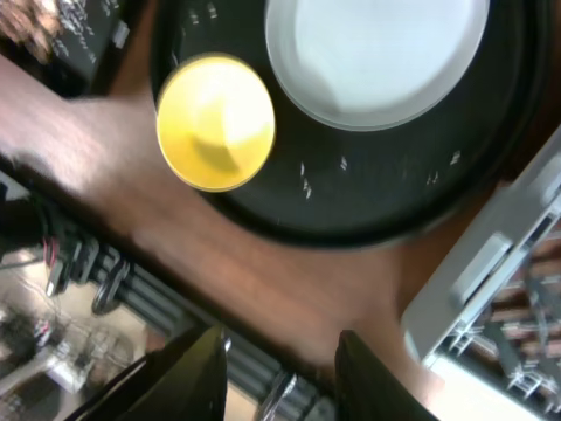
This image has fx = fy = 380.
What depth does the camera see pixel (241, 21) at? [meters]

0.377 m

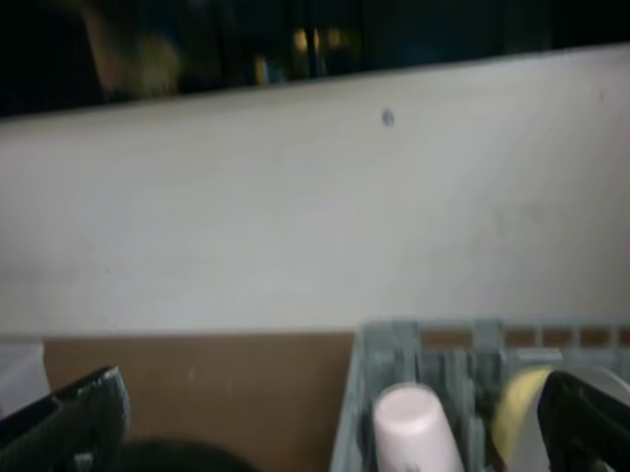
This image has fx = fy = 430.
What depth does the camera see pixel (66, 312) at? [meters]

0.787 m

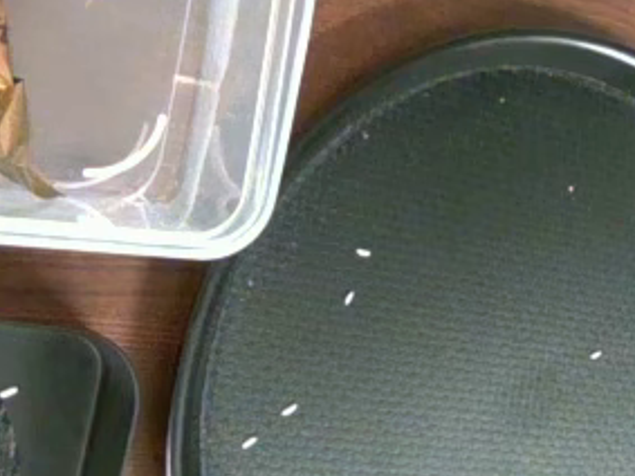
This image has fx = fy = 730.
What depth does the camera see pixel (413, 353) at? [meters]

0.344 m

